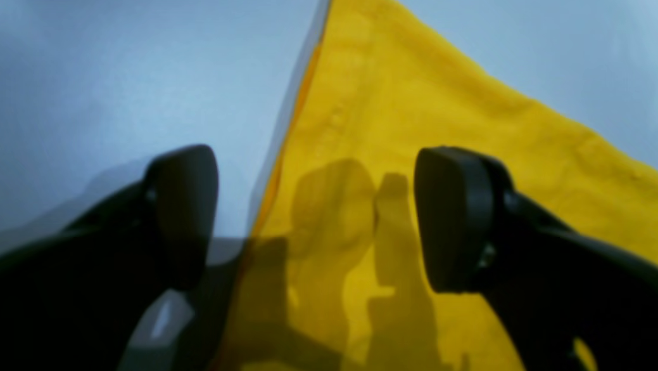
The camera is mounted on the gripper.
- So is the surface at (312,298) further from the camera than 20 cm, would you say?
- Nope.
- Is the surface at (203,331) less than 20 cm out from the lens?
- Yep.
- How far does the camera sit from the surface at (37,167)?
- The surface at (37,167) sits about 10.6 cm away.
